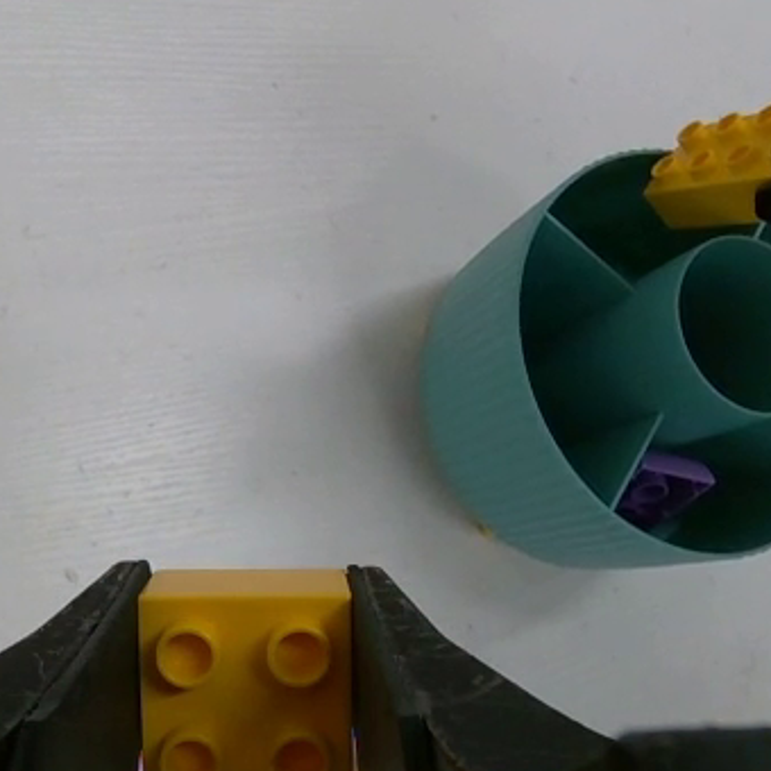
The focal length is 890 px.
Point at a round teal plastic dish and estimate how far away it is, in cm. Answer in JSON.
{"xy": [608, 339], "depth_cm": 31.0}
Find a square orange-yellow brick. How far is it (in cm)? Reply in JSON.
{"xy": [241, 649], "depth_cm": 12.9}
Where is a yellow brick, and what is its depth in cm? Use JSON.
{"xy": [706, 184], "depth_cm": 28.9}
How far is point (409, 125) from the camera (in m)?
0.402
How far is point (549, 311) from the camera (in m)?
0.334
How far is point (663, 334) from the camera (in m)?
0.283
